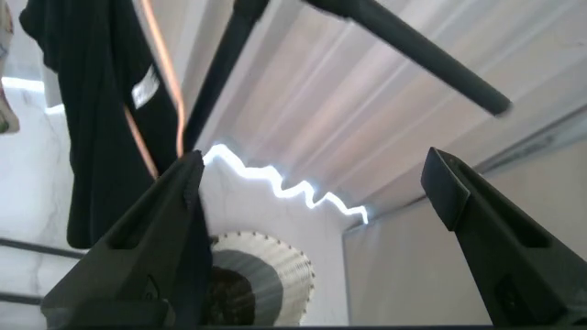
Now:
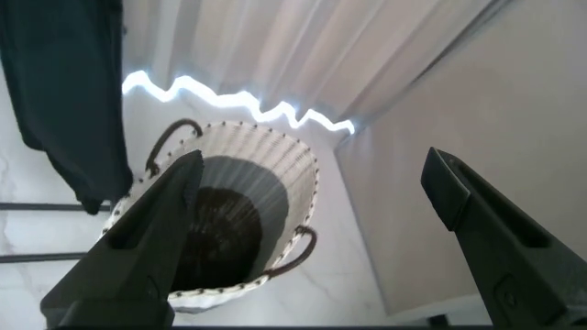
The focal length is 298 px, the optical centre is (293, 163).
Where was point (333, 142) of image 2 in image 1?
[343, 226]
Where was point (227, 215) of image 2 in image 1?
[227, 290]
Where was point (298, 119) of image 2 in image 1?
[315, 201]
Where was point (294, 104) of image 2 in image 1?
[315, 186]
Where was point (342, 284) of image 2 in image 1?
out of view
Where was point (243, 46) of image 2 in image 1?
[277, 137]
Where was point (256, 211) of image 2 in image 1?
[253, 295]
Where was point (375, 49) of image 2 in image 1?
[398, 160]
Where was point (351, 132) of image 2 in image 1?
[364, 220]
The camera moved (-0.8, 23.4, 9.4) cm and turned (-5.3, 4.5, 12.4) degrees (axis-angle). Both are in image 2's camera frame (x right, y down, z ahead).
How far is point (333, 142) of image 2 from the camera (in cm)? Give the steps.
Match in image 1: (343, 226)
Lens distortion: small
With the camera's turn undone = (343, 226) rotated by (5.3, -4.5, -12.4) degrees = (328, 188)
Shift in y = 188 − 142 = 46 px
Pixels from centre = 188 − 163 = 25 px
Depth = (focal length × move down − pixels from centre × move ahead) ÷ shift = (298 × 23.4 − 25 × 9.4) ÷ 46 = (6973.2 − 235) ÷ 46 = 6738.2 ÷ 46 = 146.5 cm
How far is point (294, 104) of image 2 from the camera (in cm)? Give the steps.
Match in image 1: (315, 186)
Lens distortion: small
With the camera's turn undone = (315, 186) rotated by (5.3, -4.5, -12.4) degrees = (293, 156)
Shift in y = 156 − 104 = 52 px
Pixels from centre = 156 − 163 = -7 px
Depth = (focal length × move down − pixels from centre × move ahead) ÷ shift = (298 × 23.4 − (-7) × 9.4) ÷ 52 = (6973.2 − (-65.8)) ÷ 52 = 7039 ÷ 52 = 135.4 cm
